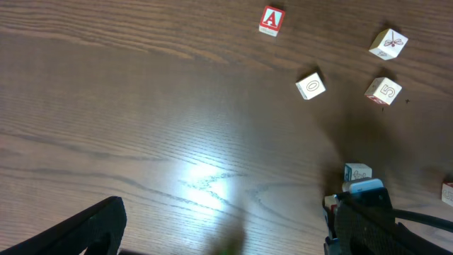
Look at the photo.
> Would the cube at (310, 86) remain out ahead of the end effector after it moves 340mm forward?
no
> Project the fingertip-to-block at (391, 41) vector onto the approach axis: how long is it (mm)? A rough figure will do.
approximately 274mm
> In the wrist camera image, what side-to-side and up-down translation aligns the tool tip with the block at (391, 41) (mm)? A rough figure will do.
right by 232mm, then up by 40mm
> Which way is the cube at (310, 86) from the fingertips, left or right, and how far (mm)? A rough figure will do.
right by 123mm
